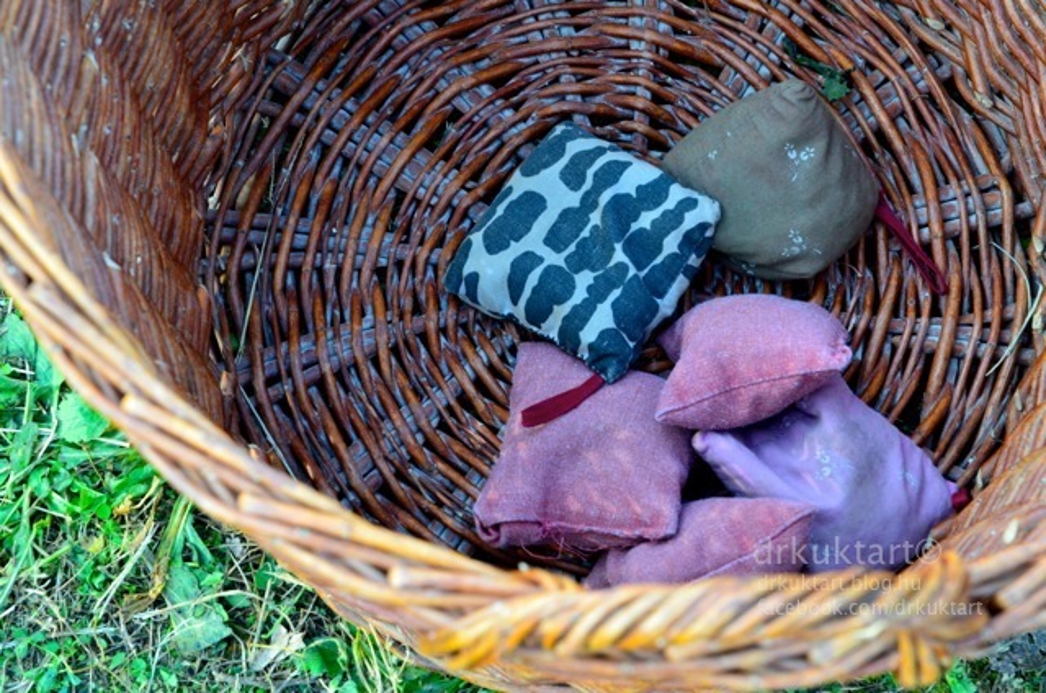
Operator: What is the longest measurement of the red fabric tag located at (911,247)?
Robot: 6.0 cm
Operator: what depth is the red fabric tag located at (911,247) at
Robot: 89.6 cm
